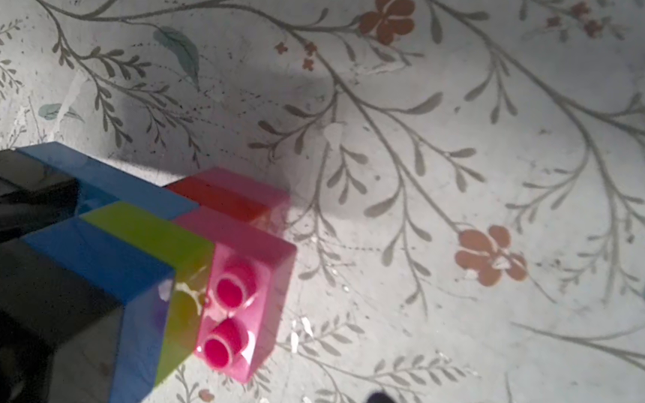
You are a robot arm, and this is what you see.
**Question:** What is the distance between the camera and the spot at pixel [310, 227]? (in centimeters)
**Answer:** 18.9 centimeters

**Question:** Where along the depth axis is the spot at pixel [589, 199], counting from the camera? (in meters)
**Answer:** 0.174 meters

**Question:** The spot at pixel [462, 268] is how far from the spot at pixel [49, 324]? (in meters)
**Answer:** 0.136 meters

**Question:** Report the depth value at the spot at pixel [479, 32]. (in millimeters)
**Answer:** 166 millimeters

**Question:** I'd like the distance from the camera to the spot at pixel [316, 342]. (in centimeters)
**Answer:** 19.9 centimeters

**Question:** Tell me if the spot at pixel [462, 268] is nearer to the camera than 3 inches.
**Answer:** no

